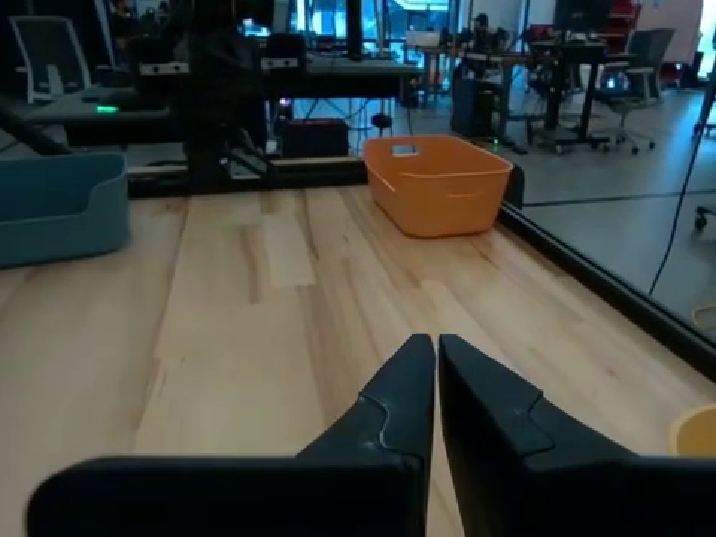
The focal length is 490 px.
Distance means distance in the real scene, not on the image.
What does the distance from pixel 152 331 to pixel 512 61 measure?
473.6 cm

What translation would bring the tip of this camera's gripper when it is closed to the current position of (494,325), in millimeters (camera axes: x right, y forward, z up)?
(97, 290, -29)

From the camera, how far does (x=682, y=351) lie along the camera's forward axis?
0.35 m

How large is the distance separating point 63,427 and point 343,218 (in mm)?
393

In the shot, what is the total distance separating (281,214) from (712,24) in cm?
581.4

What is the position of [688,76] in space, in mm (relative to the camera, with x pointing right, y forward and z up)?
(3393, 4773, 1969)

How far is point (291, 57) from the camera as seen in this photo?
0.56 metres

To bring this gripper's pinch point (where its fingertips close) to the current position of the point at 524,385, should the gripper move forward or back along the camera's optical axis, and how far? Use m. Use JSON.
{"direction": "back", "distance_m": 0.031}

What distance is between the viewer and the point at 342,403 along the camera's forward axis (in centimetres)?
31.8

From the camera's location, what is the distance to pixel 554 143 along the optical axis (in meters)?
4.43

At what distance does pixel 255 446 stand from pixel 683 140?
5716mm

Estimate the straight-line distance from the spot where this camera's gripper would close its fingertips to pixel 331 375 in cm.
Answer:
24.6

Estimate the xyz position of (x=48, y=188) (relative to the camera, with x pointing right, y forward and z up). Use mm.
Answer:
(-360, 583, 93)

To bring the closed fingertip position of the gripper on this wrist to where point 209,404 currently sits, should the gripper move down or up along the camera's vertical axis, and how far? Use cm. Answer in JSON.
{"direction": "down", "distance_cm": 6.9}

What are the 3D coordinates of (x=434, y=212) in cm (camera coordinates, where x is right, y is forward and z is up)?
(8.6, 53.5, 6.2)

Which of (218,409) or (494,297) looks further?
(494,297)

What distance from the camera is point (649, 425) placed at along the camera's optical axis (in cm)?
29.5

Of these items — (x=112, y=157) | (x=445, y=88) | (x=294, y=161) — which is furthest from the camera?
(x=445, y=88)

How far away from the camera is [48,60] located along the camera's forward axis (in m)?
3.69

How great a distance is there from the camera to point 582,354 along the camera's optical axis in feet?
1.19

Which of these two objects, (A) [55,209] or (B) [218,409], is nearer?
(B) [218,409]

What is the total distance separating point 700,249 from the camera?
2.51 m

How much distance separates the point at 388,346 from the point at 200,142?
458 mm

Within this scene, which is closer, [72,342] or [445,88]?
[72,342]

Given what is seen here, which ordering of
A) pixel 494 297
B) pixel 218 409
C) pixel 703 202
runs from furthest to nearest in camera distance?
pixel 703 202 → pixel 494 297 → pixel 218 409

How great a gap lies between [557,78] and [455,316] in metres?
4.58

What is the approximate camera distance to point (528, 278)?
18.71 inches
